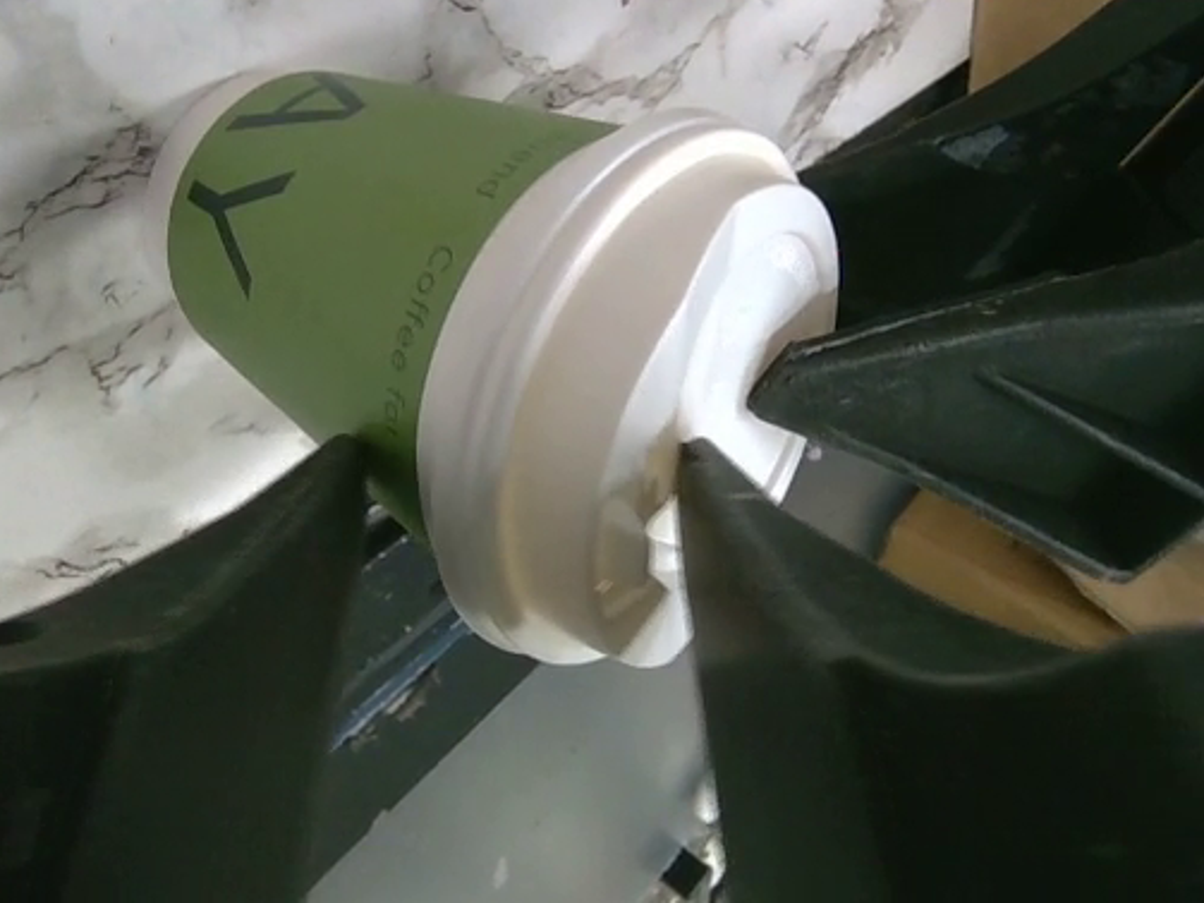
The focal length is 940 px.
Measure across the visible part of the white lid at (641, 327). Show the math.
Physical size ≈ 8.7 cm
Endpoints: (539, 656), (707, 116)
Apparent size = √((707 − 539)² + (656 − 116)²) = 566 px
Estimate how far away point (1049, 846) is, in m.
0.044
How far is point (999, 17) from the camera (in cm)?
50.8
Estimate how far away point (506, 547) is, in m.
0.130
